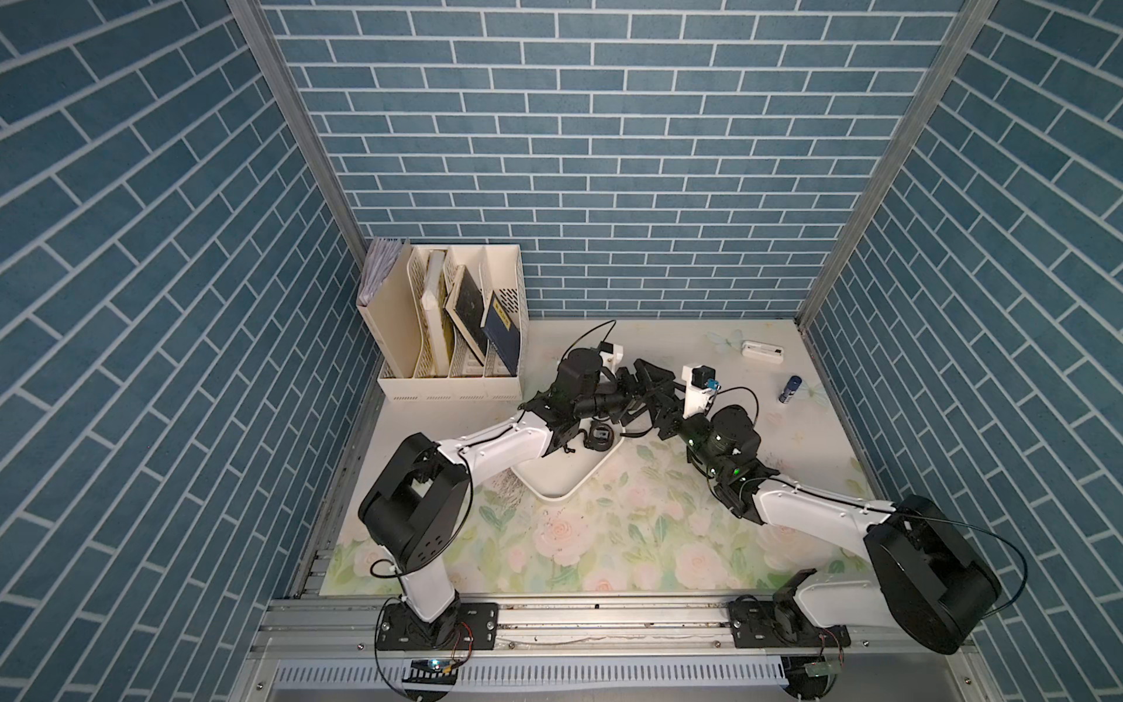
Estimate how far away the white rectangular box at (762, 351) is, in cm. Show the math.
Edges: (741, 346), (784, 356)
Physical size ~ 11.5 cm
Apparent size = sqrt((784 - 741)**2 + (356 - 346)**2) = 44 px
Focal length ~ 430 px
Distance = focal length * physical size / apparent size = 430 * 11.5 / 44 = 112.4 cm
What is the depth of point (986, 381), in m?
0.71
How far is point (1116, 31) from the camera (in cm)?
54.6
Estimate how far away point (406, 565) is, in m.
0.46
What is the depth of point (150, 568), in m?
0.56
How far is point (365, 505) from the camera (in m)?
0.49
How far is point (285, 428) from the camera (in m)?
0.82
